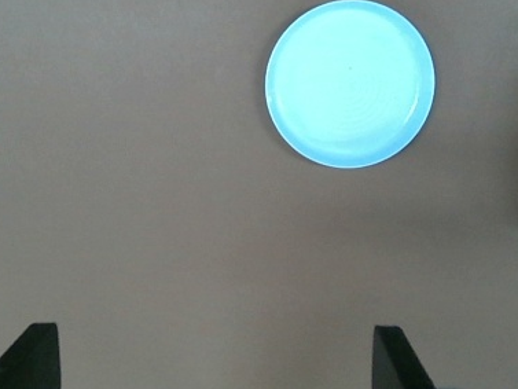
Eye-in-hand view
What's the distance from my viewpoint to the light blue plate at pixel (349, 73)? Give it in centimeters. 60.0cm from the camera.
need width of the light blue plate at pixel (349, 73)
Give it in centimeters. 18.6cm, roughly.
